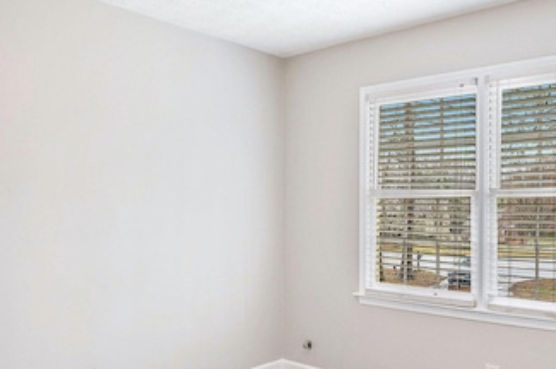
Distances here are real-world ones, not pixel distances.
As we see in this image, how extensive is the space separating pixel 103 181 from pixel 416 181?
78.0 inches

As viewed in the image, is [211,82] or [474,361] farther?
[211,82]

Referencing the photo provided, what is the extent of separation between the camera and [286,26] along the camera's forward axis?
3.81 metres

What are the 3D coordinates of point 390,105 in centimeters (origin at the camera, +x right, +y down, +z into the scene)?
(81, -56, 384)

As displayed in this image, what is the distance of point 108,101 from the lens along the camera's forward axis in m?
3.61

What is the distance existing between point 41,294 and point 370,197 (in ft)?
7.00

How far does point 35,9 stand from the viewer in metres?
3.34

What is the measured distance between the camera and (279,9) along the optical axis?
3.50 metres

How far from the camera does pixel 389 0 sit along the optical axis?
10.7 feet

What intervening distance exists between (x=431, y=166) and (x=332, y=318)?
1405 mm

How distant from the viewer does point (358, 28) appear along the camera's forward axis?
12.4 ft

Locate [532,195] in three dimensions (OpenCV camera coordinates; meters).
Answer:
(1.48, 0.06, 2.99)

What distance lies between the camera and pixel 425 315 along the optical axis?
3511mm

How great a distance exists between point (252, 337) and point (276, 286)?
1.47 feet

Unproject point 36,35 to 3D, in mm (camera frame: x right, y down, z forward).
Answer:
(-1283, -807, 3333)

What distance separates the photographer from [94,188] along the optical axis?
353cm

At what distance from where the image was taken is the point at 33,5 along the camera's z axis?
10.9 ft

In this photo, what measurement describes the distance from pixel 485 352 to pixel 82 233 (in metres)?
2.52

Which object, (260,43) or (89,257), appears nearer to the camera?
(89,257)

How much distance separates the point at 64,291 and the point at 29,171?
70 cm
